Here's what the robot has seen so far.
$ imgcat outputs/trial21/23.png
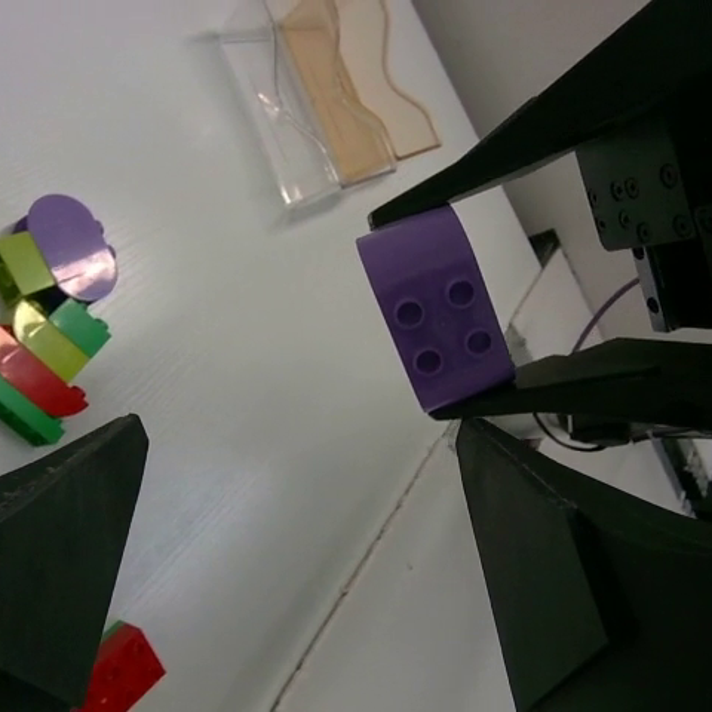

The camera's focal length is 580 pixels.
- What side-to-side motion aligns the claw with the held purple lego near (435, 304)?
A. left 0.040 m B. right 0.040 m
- B
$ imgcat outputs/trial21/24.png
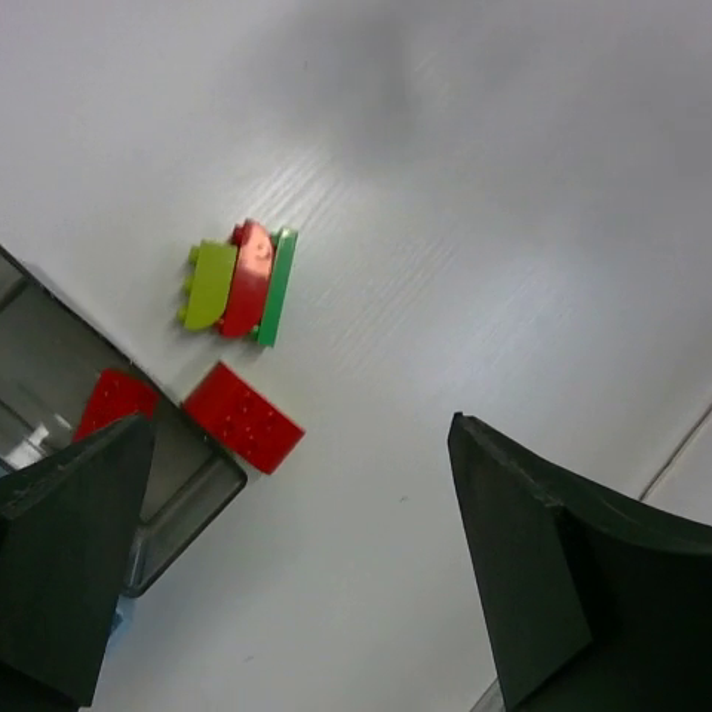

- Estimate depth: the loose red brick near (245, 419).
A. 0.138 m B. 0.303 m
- B
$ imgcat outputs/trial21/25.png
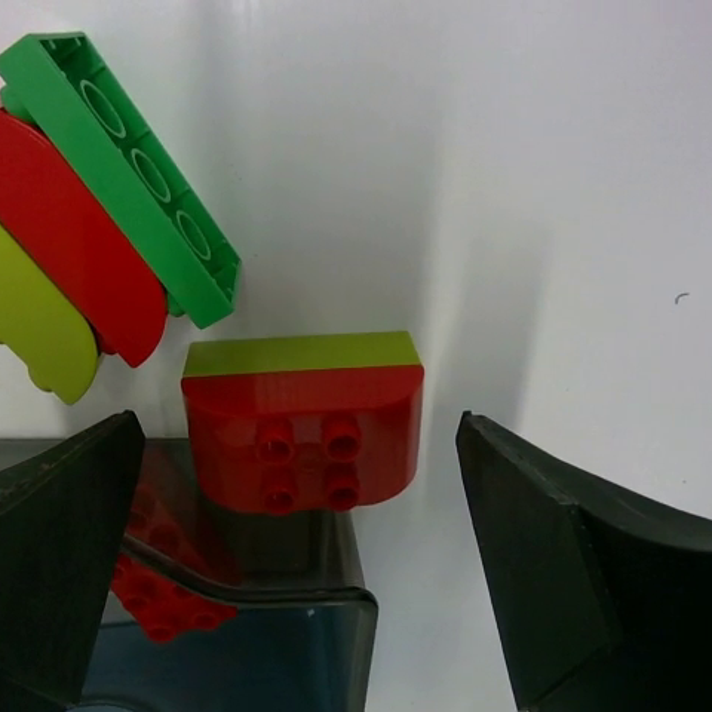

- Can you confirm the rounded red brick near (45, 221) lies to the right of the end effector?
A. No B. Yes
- A
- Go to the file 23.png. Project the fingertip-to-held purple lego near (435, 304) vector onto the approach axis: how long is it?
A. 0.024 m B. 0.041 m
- B
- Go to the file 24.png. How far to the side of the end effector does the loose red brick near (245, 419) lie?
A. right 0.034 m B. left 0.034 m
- B
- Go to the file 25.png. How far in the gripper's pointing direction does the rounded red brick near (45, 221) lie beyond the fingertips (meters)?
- 0.015 m
